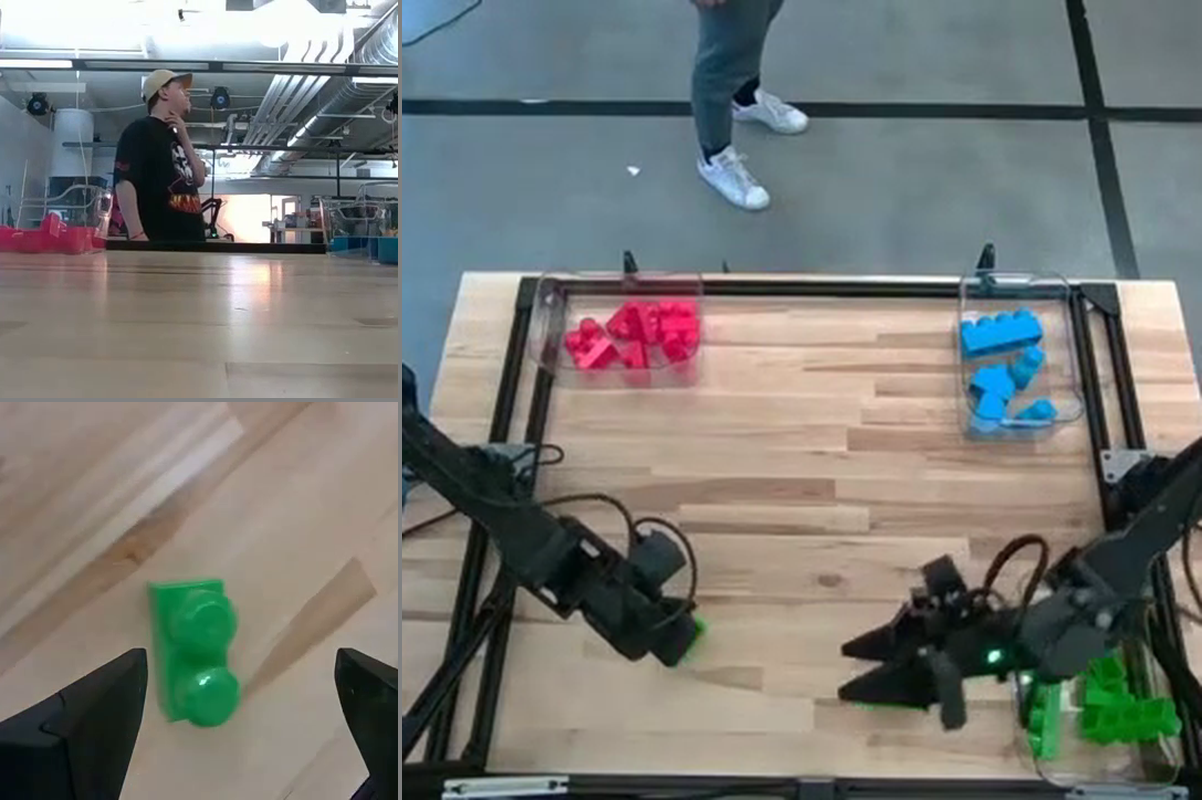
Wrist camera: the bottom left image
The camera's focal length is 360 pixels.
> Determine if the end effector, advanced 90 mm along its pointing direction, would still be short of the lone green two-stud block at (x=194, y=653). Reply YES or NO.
NO
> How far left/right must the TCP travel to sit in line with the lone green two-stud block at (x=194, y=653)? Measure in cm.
1.8 cm to the left
